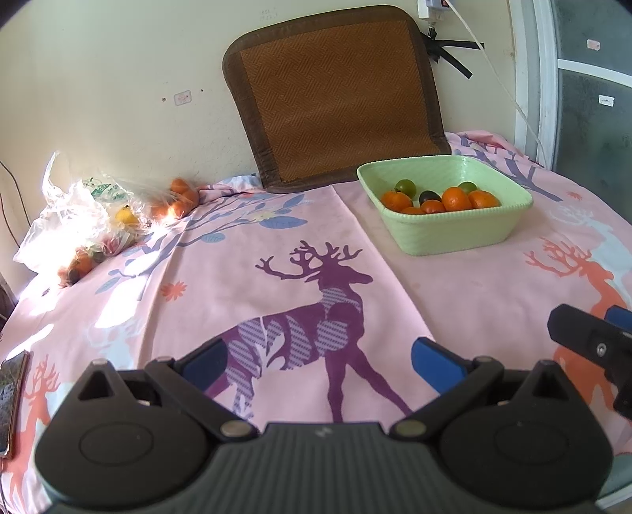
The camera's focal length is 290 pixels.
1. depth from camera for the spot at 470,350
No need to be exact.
18 cm
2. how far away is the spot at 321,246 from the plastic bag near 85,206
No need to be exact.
41 cm
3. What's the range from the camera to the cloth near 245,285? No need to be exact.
28 cm
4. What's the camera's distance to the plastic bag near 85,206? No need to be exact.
36 cm
